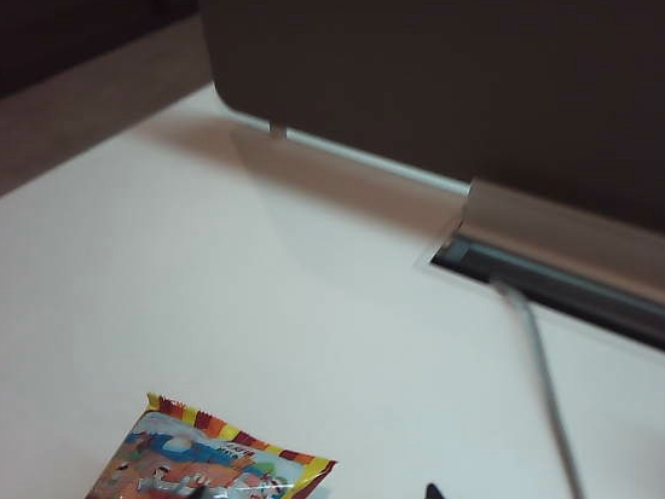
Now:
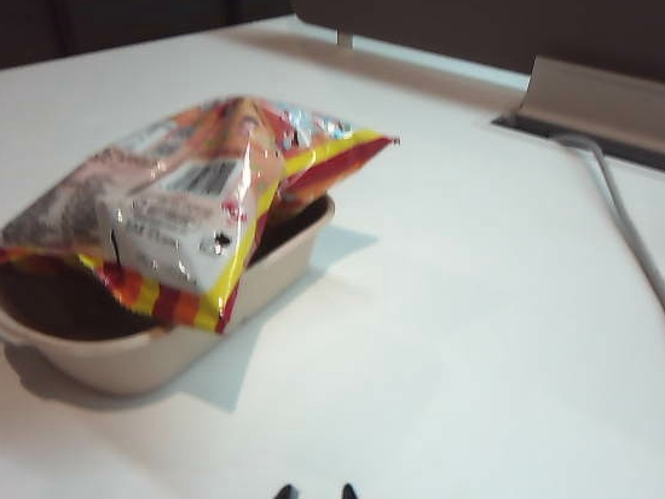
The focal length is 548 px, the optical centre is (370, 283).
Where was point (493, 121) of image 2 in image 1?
[434, 258]
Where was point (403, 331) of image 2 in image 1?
out of view
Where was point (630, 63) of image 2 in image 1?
[563, 190]
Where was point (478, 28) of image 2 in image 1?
[411, 141]
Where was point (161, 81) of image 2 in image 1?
[89, 233]
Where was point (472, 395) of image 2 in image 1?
out of view
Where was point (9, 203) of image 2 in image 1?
out of view
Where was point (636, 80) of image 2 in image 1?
[569, 212]
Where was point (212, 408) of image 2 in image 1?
out of view
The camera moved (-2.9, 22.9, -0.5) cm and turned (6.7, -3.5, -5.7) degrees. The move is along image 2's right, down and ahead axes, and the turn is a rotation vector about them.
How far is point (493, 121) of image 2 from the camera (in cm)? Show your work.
Same point in image 1: (434, 258)
Lens distortion: small
With the camera's turn undone = (434, 258) rotated by (-6.7, 3.5, 5.7) degrees = (467, 330)
Parallax in y = 330 - 121 = 209 px
Pixels from centre = 330 - 283 = 47 px
Depth = (focal length * move down - pixels from centre * move ahead) / parallax = (548 * 22.9 - 47 * (-0.5)) / 209 = (12549.2 - (-23.5)) / 209 = 12572.7 / 209 = 60.2 cm
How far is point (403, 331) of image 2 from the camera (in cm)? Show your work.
Same point in image 1: out of view, so can't triangulate
Depth by eye: about 31.5 cm
